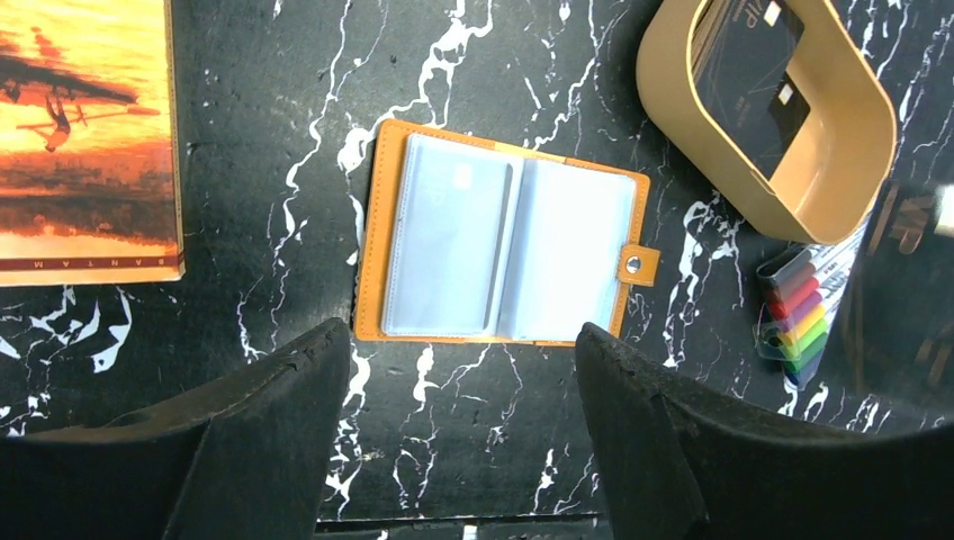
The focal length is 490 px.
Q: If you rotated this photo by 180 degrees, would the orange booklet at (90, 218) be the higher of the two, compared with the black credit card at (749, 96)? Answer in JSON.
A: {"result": "yes"}
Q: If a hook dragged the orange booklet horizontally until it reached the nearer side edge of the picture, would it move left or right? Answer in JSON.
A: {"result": "left"}
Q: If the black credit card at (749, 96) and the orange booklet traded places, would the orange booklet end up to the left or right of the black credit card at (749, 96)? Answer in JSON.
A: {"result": "right"}
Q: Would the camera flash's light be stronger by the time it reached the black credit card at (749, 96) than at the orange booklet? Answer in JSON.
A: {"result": "no"}
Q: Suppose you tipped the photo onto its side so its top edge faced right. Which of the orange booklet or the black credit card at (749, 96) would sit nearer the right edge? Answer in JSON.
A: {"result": "the black credit card"}
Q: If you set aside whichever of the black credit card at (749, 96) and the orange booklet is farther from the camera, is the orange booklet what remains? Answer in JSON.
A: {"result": "yes"}
